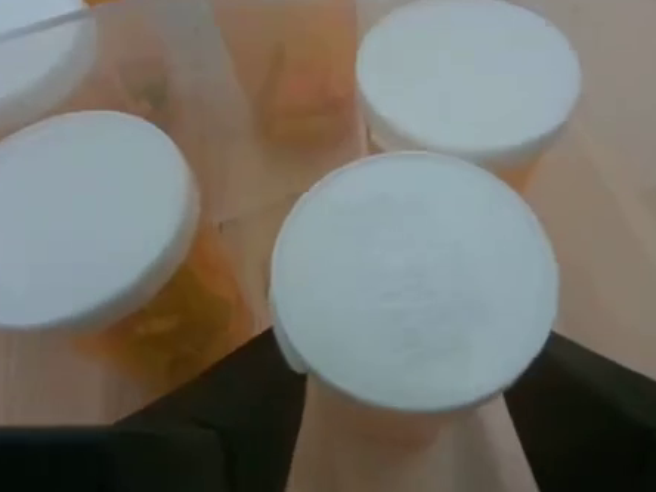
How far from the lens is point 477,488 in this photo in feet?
0.382

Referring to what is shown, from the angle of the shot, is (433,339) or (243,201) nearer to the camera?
(433,339)

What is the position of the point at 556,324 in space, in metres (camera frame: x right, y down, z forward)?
(0.066, 0.023, 0.134)

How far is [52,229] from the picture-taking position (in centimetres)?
9.2

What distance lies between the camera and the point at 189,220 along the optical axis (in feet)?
0.304

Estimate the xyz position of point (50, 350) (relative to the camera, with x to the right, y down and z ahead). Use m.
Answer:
(-0.081, 0.031, 0.145)

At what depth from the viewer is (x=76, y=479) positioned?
37mm

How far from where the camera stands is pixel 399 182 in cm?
8.2

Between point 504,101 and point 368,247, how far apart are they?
1.61 inches

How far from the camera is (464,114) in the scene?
0.089 m

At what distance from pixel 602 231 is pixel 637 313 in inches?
1.12

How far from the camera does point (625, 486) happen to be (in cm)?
5.9

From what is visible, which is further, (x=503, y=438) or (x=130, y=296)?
(x=503, y=438)

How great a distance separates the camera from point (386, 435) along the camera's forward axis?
0.124m

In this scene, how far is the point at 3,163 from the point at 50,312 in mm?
38

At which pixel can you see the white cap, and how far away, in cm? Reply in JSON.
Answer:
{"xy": [414, 287], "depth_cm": 7.3}

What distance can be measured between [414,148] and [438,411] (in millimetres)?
49

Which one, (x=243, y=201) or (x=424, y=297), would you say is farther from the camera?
(x=243, y=201)
